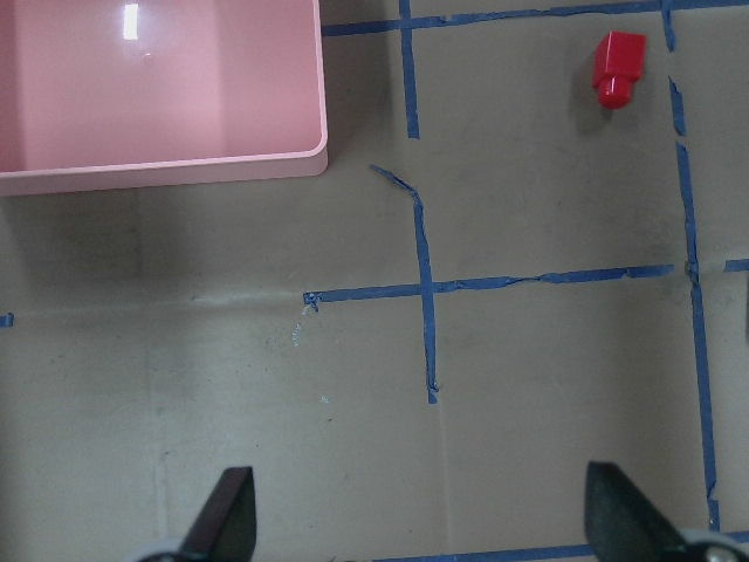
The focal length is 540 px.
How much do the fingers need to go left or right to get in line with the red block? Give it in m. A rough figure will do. Right by 0.19 metres.
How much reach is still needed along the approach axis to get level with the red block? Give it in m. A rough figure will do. About 0.32 metres.
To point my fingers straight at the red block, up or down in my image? Up.
